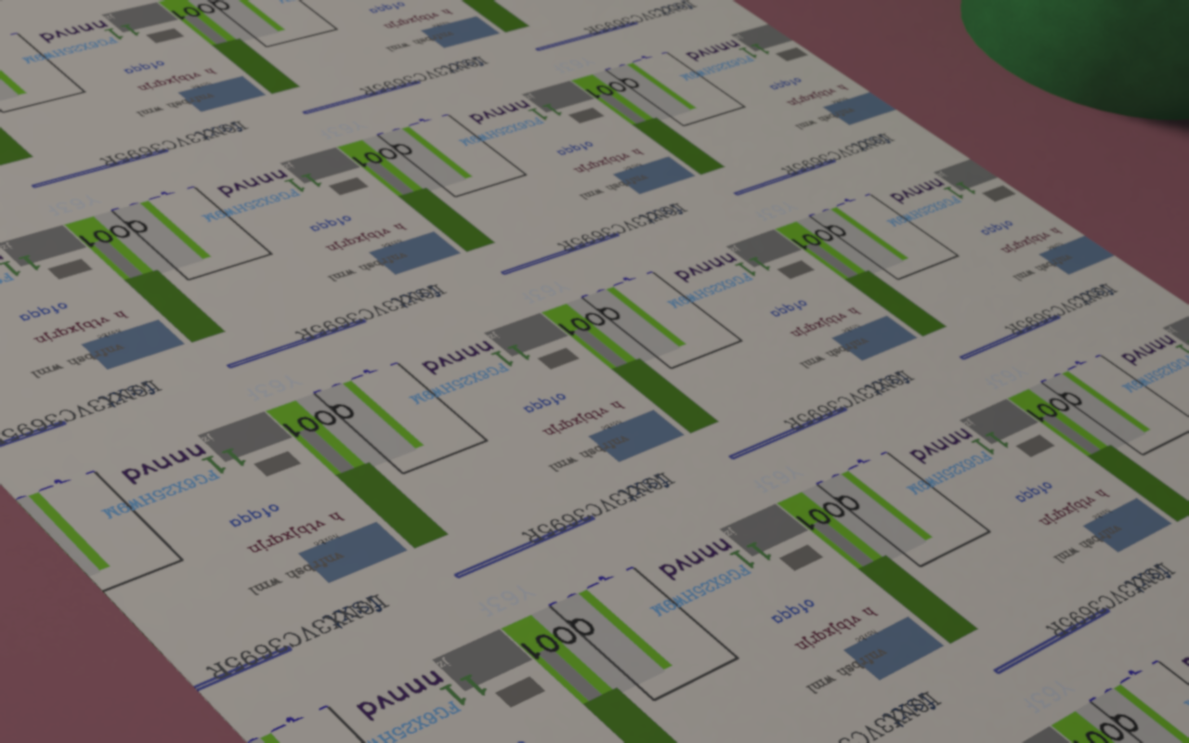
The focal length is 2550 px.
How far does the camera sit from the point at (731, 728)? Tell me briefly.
The depth is 35.0 cm.

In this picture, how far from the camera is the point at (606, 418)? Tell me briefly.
Close to 40.2 cm.

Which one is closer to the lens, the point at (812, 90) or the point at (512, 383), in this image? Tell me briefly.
That would be the point at (512, 383).

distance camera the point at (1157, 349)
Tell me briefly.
44.8 cm from the camera.

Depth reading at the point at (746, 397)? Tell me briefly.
Roughly 41.4 cm.

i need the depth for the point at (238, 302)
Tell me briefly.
Its depth is about 40.9 cm.

